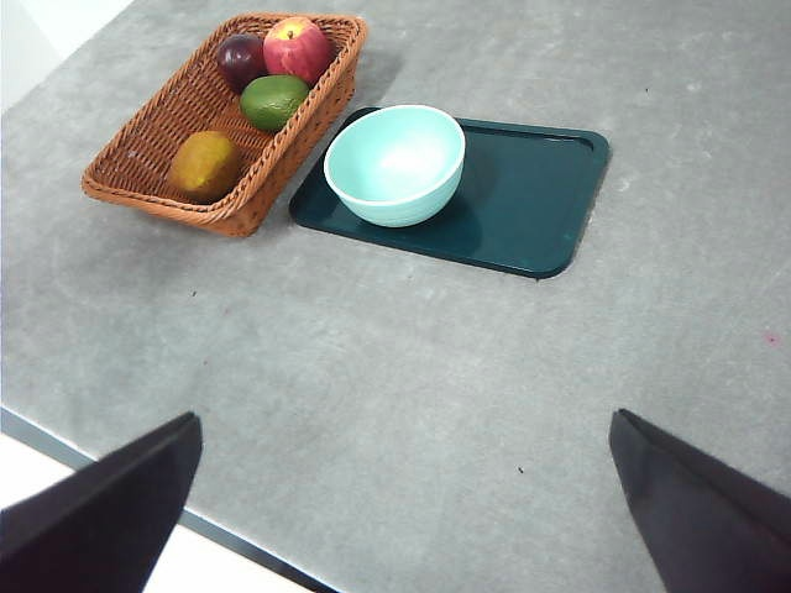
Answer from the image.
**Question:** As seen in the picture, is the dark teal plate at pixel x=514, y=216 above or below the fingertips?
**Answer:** In the picture, the dark teal plate at pixel x=514, y=216 is above the fingertips.

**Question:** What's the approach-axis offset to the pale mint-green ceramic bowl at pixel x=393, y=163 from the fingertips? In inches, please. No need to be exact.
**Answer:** Around 16 inches forward.

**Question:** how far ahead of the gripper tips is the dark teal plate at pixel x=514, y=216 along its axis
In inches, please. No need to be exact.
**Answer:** Around 14 inches to go.

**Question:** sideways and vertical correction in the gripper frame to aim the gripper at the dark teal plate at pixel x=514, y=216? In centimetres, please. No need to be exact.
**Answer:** Shift 9 centimetres right and 4 centimetres down.

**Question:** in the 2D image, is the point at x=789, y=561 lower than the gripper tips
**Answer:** Yes.

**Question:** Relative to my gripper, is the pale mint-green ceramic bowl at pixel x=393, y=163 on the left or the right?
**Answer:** The pale mint-green ceramic bowl at pixel x=393, y=163? left.

